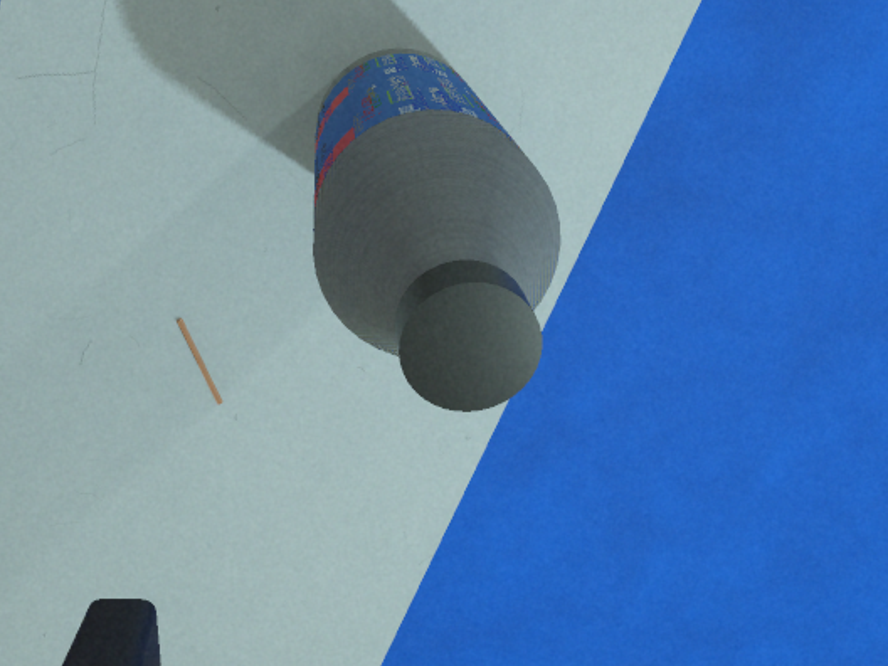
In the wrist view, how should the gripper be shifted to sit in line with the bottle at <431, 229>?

0.1 cm left / 1.4 cm up

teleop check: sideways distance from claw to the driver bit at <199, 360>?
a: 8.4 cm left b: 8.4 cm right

a: 8.4 cm left

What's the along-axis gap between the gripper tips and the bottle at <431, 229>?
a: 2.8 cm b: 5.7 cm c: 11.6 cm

c: 11.6 cm

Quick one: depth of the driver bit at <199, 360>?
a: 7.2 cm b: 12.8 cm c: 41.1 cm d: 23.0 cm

c: 41.1 cm

